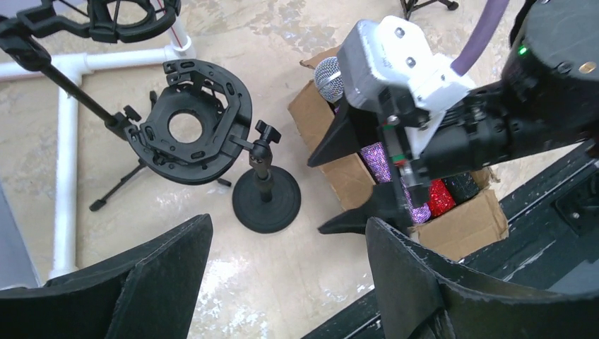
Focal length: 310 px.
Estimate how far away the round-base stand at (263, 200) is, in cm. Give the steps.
Real span: about 10.8 cm
Opposite edges: (233, 206), (300, 194)
Span in pixels = sqrt((300 - 233)^2 + (206 - 194)^2) = 68 px
Depth = focal length * real span / span in pixels = 310 * 10.8 / 68 = 49.2 cm
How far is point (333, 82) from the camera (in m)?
0.370
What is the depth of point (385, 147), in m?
0.194
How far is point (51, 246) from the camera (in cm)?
45.3
